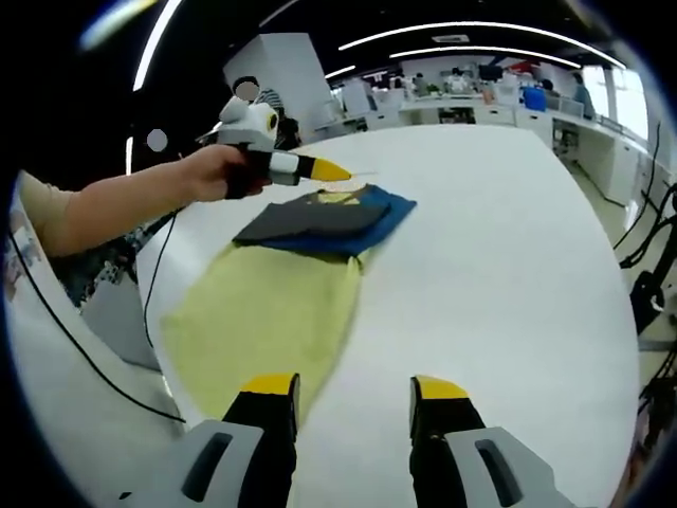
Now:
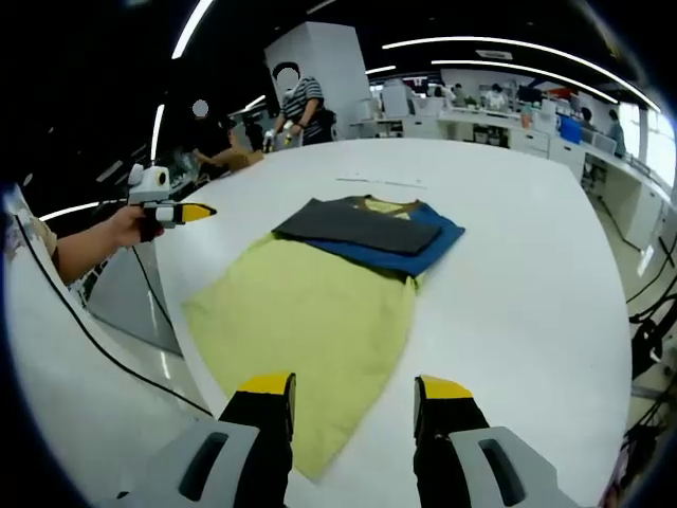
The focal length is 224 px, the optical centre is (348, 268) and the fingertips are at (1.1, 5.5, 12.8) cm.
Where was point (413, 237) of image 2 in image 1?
[359, 219]
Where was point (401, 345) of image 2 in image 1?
[344, 325]
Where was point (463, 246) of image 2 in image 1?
[414, 218]
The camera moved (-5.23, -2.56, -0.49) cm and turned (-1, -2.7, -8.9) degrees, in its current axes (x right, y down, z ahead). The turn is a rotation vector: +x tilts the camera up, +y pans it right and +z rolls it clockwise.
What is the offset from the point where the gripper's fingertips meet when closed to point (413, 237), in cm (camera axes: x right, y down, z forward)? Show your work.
Same point in image 1: (359, 219)
Lens distortion: small
Without the rotation = (359, 219) rotated by (1, 2.7, 8.9) degrees = (377, 218)
Parallax in x = 377 - 413 = -36 px
Pixels from centre = 377 - 348 = 29 px
Depth = (focal length · move right - pixels from centre · move ahead) / parallax = (224 · (-5.23) - 29 · (-0.49)) / (-36) = (-1171.52 - (-14.21)) / (-36) = -1157.31 / (-36) = 32.1 cm
Right of the camera ≈ 9.7 cm
Down from the camera ≈ -4.6 cm
Offset = (right, down, depth) - fingertips = (9.7, -4.6, 32.1) - (1.1, 5.5, 12.8) = (8.6, -10.1, 19.3) cm
Would closing now pinch that exact spot? no
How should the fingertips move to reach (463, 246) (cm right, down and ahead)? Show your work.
Same point in image 1: (414, 218)
Lens distortion: too large to triangulate
Depth by eye ≈ 28.9 cm
Right of the camera ≈ 16.5 cm
Down from the camera ≈ -3.2 cm
Offset = (right, down, depth) - fingertips = (16.5, -3.2, 28.9) - (1.1, 5.5, 12.8) = (15.4, -8.7, 16.1) cm
Would closing now pinch that exact spot? no
